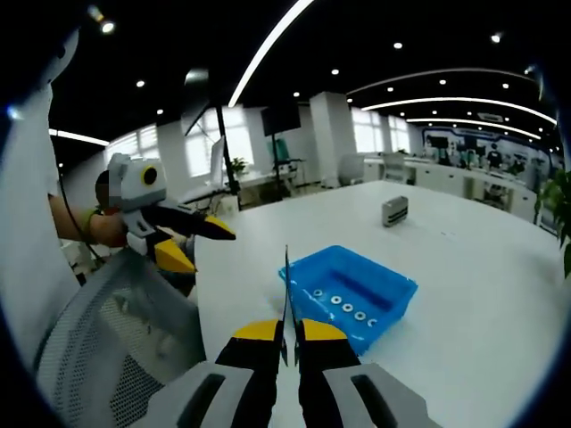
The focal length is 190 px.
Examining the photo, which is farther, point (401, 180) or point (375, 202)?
point (401, 180)

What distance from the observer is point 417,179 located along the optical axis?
7.304 feet

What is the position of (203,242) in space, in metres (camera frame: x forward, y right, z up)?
(0.549, -0.265, -0.043)

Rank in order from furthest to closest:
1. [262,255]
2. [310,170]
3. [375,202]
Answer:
[310,170]
[375,202]
[262,255]

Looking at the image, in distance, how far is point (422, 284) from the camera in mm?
252

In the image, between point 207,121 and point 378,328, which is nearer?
point 378,328

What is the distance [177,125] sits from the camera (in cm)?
319.3

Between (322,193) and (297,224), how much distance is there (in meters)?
0.405

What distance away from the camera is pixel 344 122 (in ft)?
12.265

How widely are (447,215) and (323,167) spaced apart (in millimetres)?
4107

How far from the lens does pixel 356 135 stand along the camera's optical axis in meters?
4.595

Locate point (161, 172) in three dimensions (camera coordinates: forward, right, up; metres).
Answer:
(0.204, -0.170, 0.075)

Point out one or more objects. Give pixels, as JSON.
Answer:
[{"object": "tweezers", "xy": [285, 285]}]

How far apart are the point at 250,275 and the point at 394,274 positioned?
263 mm

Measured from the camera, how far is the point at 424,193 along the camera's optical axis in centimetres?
76.0

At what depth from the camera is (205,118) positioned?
3416 millimetres

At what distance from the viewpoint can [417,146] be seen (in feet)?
17.301

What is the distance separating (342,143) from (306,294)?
4.340 meters
